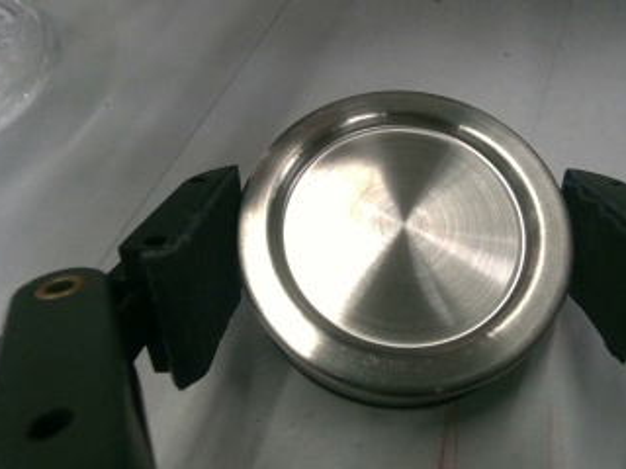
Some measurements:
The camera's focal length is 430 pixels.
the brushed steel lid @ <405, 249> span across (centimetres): 6.5
